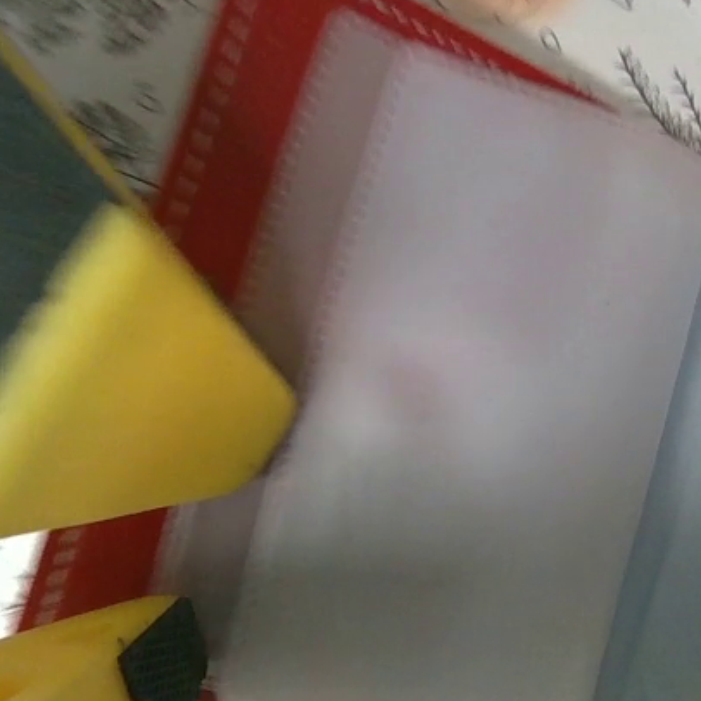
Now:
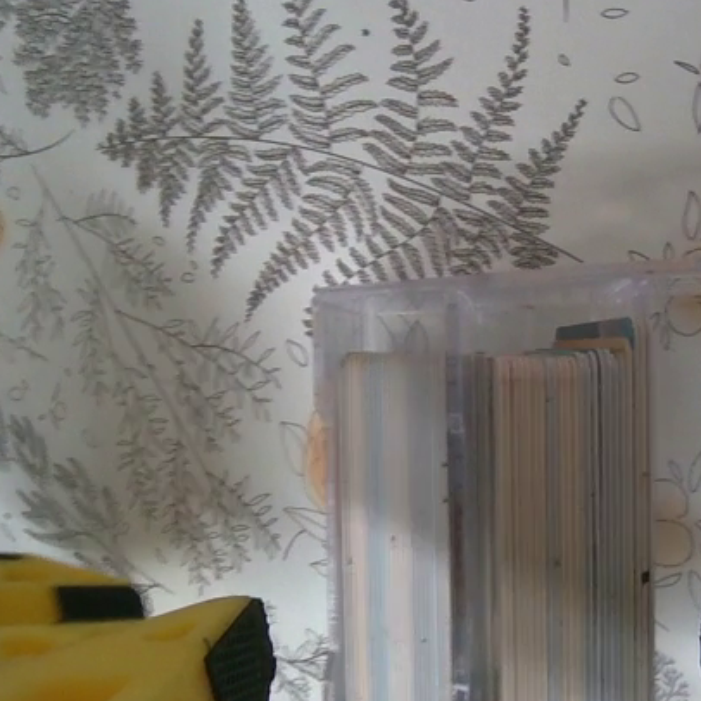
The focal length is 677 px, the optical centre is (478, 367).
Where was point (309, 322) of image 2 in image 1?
out of view
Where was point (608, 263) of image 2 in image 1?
out of view
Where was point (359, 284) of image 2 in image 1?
out of view
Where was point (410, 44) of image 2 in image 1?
out of view
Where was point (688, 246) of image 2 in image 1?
out of view
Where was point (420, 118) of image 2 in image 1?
out of view
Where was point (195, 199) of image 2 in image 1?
out of view
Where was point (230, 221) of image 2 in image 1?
out of view
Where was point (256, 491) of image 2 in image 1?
out of view
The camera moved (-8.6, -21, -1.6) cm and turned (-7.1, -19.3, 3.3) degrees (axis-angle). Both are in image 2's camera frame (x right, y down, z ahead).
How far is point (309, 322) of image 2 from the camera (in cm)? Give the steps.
Same point in image 1: out of view, so can't triangulate
Estimated depth ≈ 18.9 cm
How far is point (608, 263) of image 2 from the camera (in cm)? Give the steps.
Same point in image 1: out of view, so can't triangulate
Estimated depth ≈ 15.7 cm
